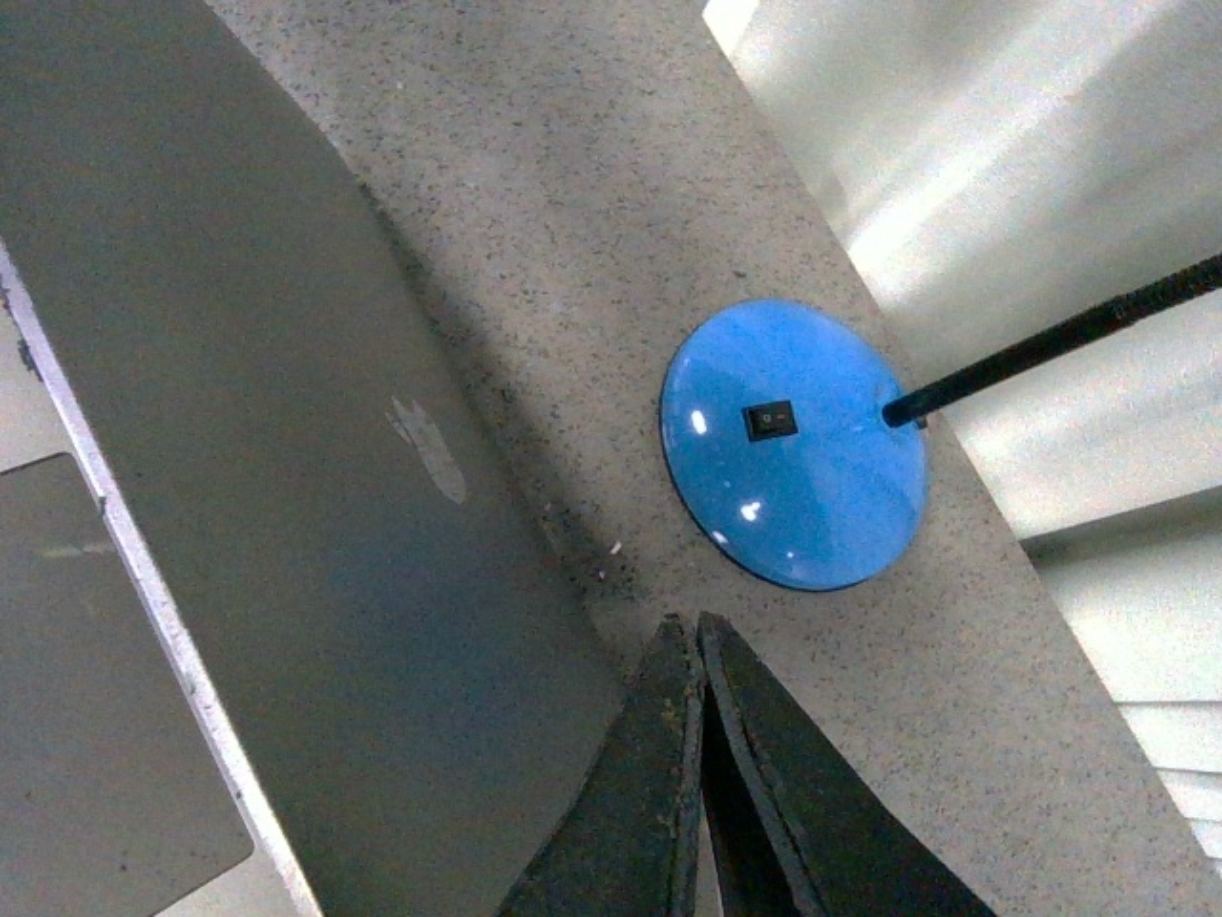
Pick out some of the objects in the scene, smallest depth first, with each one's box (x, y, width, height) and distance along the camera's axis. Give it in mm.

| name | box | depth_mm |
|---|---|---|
| black rod | [882, 254, 340, 174] | 251 |
| blue round disc | [661, 300, 265, 290] | 319 |

